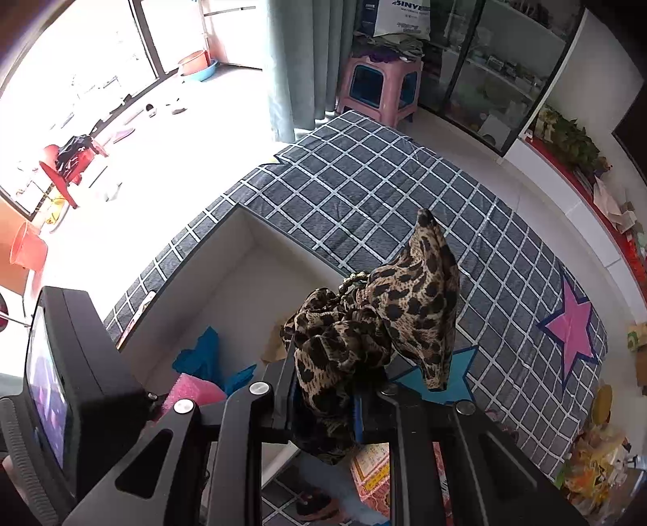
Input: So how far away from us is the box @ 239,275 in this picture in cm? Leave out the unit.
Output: 31.5
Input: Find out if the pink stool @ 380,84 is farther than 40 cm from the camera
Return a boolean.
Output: True
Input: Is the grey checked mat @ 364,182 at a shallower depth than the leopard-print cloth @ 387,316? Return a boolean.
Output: False
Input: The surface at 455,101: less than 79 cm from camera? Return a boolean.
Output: False
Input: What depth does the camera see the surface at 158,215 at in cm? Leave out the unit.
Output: 100.5
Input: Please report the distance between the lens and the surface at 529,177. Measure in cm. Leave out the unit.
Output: 103.8
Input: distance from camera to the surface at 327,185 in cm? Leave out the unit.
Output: 36.8
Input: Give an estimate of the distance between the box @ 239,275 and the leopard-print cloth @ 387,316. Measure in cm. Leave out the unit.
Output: 26.5
